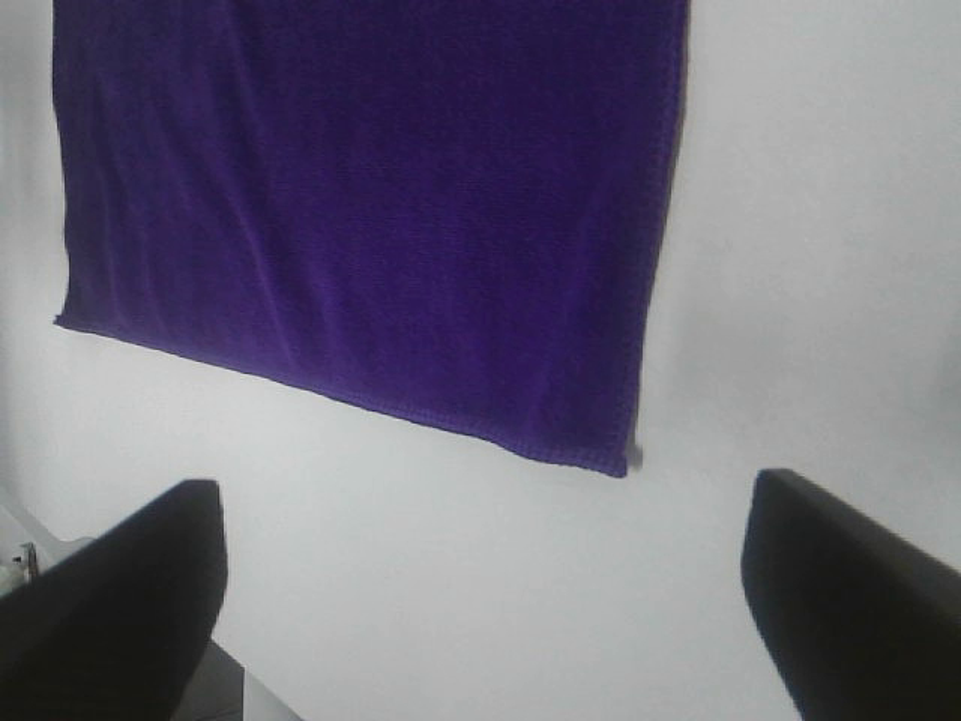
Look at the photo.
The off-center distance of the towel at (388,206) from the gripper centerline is 28 mm left.
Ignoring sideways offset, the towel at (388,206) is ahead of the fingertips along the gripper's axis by 146 mm.
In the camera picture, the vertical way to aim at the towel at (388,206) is up.
